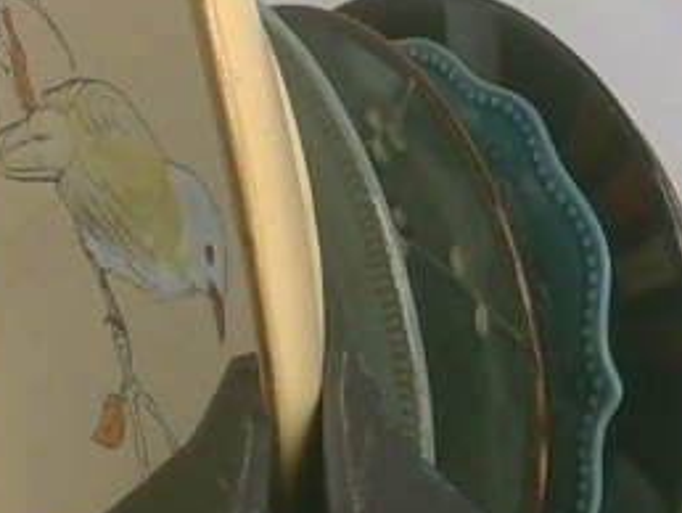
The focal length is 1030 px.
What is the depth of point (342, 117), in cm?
21.0
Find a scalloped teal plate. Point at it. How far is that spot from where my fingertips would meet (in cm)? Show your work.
Where the fingertips would meet: at (294, 381), depth ≈ 14.9 cm
Scalloped teal plate: at (572, 273), depth ≈ 26.8 cm
Forward = object depth - fingertip depth = 26.8 - 14.9 = 11.9 cm
Right of the fingertips ≈ 7.1 cm
Down from the fingertips ≈ -1.4 cm
Total distance = √(forward² + right² + down²) = √(11.9² + 7.1² + (-1.4)²) = 13.9 cm
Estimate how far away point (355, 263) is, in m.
0.209
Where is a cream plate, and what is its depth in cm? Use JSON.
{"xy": [25, 88], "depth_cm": 20.2}
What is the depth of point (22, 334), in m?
0.231
